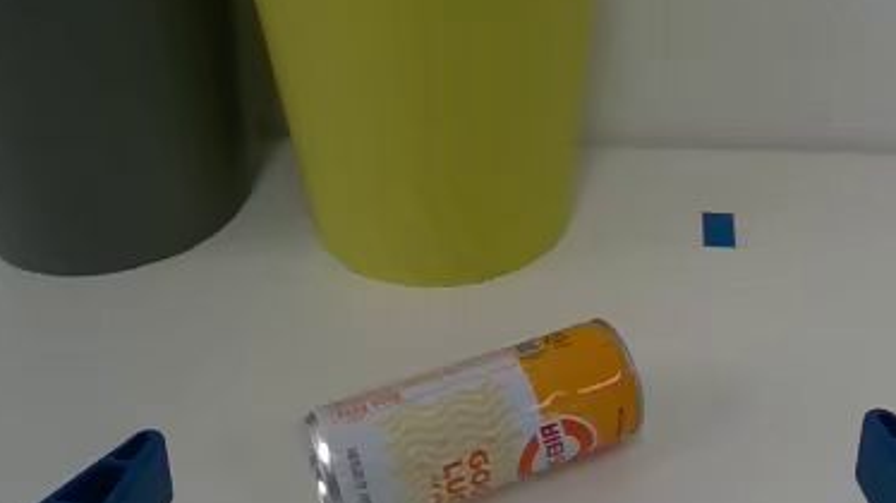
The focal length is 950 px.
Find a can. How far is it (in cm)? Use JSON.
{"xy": [477, 432], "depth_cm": 36.6}
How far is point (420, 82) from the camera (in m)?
0.45
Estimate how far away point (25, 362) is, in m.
0.47
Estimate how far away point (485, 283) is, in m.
0.52
